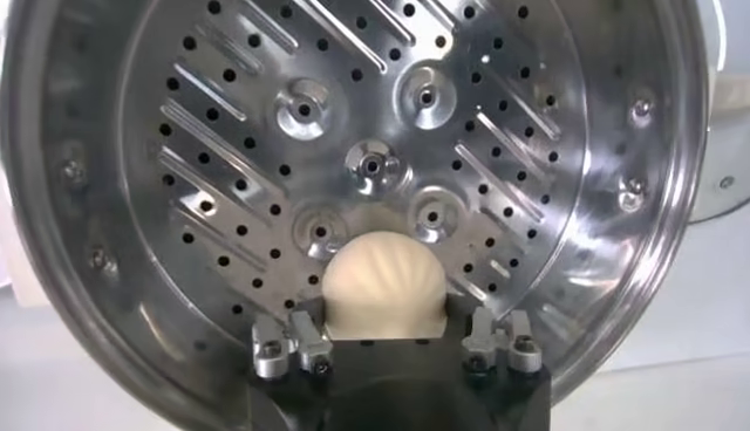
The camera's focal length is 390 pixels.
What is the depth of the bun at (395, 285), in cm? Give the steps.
True size ~ 7.6 cm
Opposite edges: (321, 285), (447, 285)
Apparent size = 447 - 321 = 126 px
Depth = focal length * true size / apparent size = 390 * 7.6 / 126 = 23.5 cm
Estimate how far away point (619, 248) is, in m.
0.210
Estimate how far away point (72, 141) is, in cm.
17.0
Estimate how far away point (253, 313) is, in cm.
25.2
